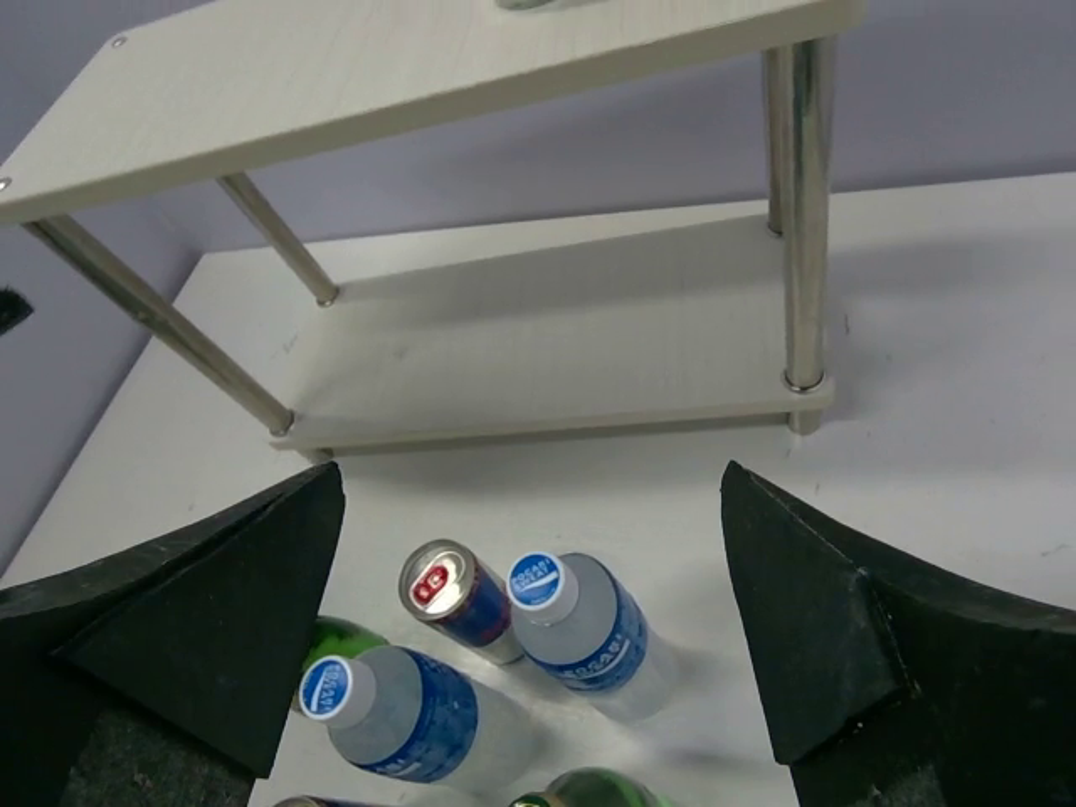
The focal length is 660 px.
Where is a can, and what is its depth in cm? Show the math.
Pixel: (449, 589)
Edge pixels: (448, 635), (486, 568)
Size in the image = sqrt((486 - 448)**2 + (635 - 568)**2) = 77 px
Physical size ~ 4.7 cm
Depth = focal length * physical size / size in the image = 660 * 4.7 / 77 = 40.3 cm
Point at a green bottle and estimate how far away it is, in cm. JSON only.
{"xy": [577, 782], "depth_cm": 33.4}
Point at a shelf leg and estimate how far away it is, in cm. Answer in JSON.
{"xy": [61, 234], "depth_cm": 41.8}
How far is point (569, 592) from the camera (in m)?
0.305
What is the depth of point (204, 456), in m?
0.722
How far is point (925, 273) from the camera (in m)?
0.576
